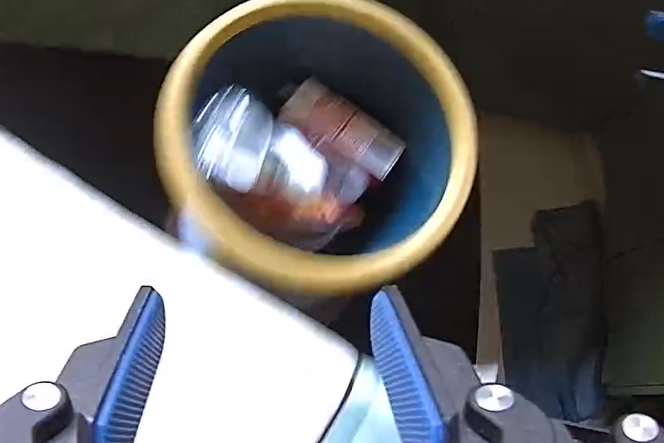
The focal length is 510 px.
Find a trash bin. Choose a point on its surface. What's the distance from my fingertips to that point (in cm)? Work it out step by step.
Where the fingertips would meet: pixel (266, 308), depth ≈ 13.1 cm
Trash bin: pixel (348, 42), depth ≈ 40.3 cm
Ahead = object depth - fingertip depth = 40.3 - 13.1 = 27.2 cm
Right of the fingertips ≈ 6.6 cm
Down from the fingertips ≈ -14.2 cm
Distance = sqrt(ahead^2 + right^2 + down^2) = sqrt(27.2^2 + 6.6^2 + (-14.2)^2) = 31.4 cm
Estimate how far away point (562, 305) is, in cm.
100.9
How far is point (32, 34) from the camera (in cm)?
98.6
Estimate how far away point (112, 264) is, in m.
0.258
